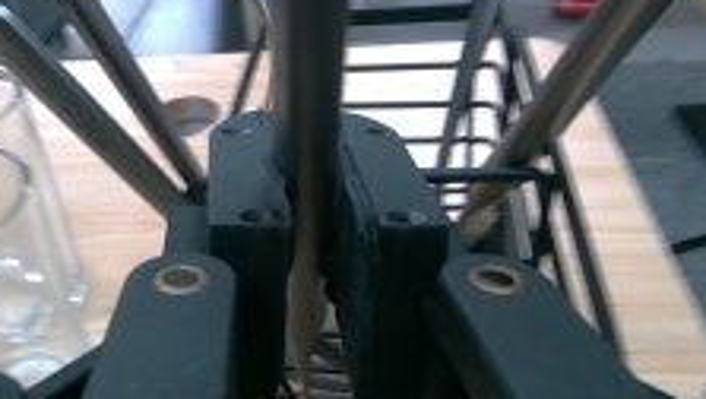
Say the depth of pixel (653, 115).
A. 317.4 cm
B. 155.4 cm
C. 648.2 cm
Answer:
B
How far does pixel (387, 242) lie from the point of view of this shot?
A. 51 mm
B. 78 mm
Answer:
B
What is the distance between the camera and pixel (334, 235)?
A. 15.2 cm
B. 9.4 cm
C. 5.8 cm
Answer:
B
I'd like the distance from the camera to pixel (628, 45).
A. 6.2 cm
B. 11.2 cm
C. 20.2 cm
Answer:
B
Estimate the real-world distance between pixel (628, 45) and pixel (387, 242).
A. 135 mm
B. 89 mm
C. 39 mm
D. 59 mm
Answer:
D
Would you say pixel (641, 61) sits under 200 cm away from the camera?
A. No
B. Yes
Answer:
B
